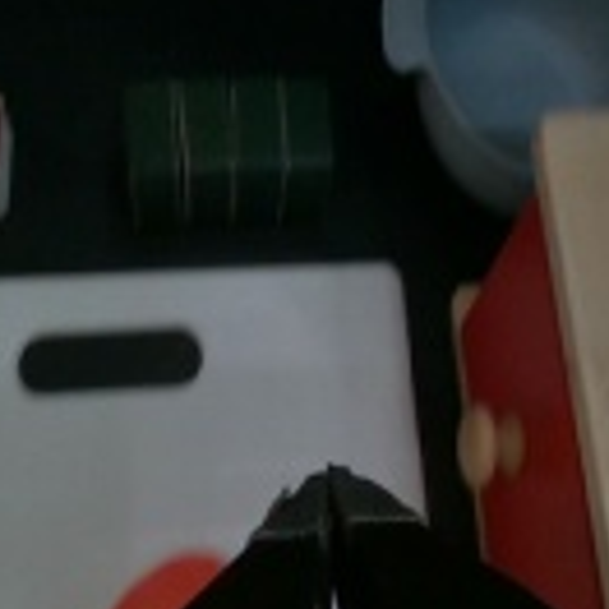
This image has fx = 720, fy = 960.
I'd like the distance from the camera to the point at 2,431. 12.5 inches.
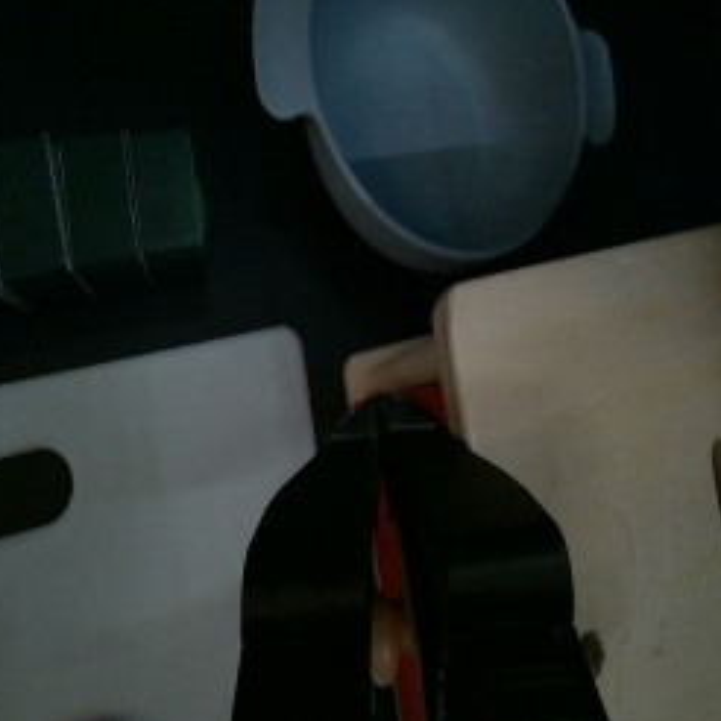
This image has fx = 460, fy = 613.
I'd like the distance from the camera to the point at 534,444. 4.8 inches.
